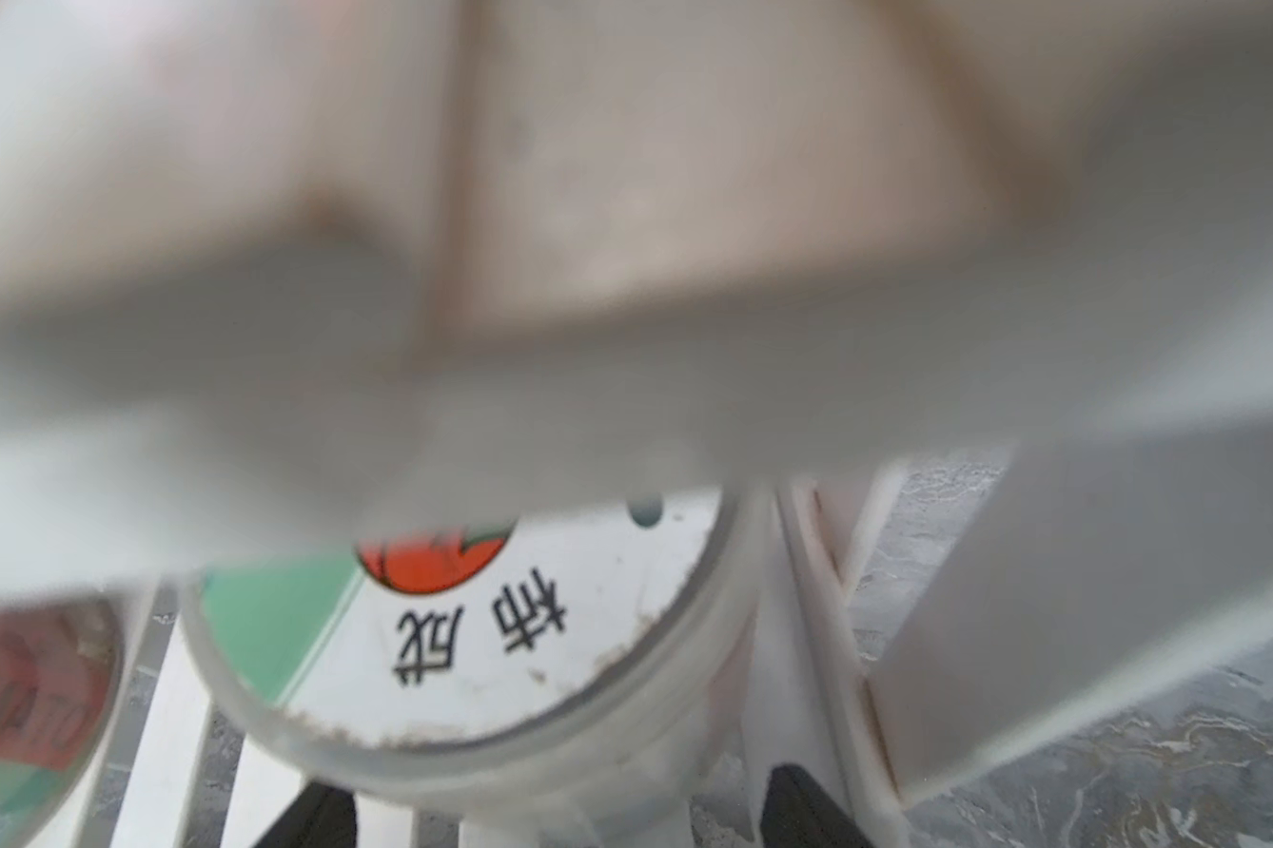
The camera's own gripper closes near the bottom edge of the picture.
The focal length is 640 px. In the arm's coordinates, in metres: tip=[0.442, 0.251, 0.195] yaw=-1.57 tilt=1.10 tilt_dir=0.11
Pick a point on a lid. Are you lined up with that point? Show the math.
Lid: at (420, 642)
Where the gripper would land if lowered straight down: (569, 806)
Error right in the picture: about -0.008 m
Error up in the picture: about 0.010 m
Picture right, in the arm's axes = (cos(yaw), sin(yaw)) = (cos(-1.57), sin(-1.57)) = (0.001, -1.000)
Picture up, in the arm's axes = (-sin(yaw), cos(yaw)) = (1.000, 0.001)
Move = error right * picture right + error up * picture up = -0.008 * (0.001, -1.000) + 0.010 * (1.000, 0.001) = (0.010, 0.008) m
Target = tip + move = (0.442, 0.251) + (0.010, 0.008) = (0.452, 0.259) m
Length of the move = sqrt(0.010^2 + 0.008^2) = 0.013 m
Lined up (within 0.02 m)? 0.013 < 0.02, so yes
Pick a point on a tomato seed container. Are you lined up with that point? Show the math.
Tomato seed container: at (509, 678)
Where the gripper would land if lowered straight down: (569, 806)
Error right in the picture: about 0.002 m
Error up in the picture: about 0.006 m
Picture right, in the arm's axes = (cos(yaw), sin(yaw)) = (cos(-1.57), sin(-1.57)) = (0.001, -1.000)
Picture up, in the arm's axes = (-sin(yaw), cos(yaw)) = (1.000, 0.001)
Move = error right * picture right + error up * picture up = 0.002 * (0.001, -1.000) + 0.006 * (1.000, 0.001) = (0.006, -0.002) m
Target = tip + move = (0.442, 0.251) + (0.006, -0.002) = (0.448, 0.249) m
Length of the move = sqrt(0.006^2 + (-0.002)^2) = 0.006 m
Lined up (within 0.02 m)? 0.006 < 0.02, so yes
